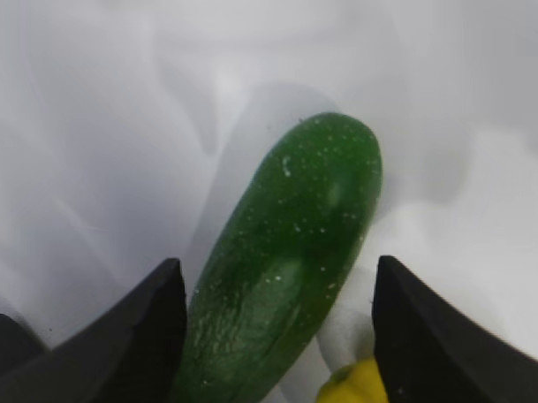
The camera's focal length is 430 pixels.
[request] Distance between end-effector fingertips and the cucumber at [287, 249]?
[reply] roughly 1.2 centimetres
